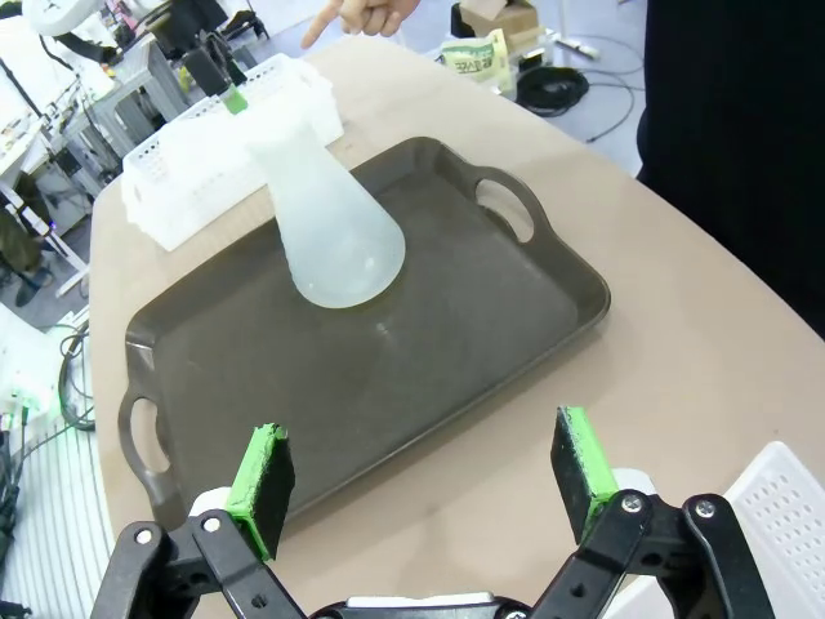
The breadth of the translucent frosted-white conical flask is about three inches.
